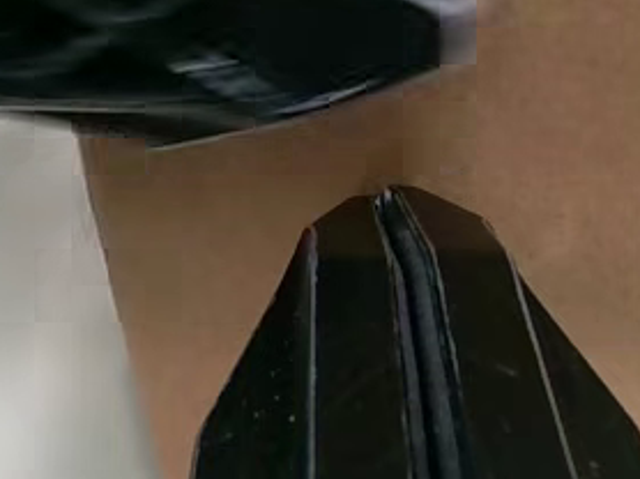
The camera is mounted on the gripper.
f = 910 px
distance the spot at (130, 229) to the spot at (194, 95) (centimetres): 2.4
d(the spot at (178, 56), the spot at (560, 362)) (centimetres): 4.0
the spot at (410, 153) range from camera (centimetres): 9.2
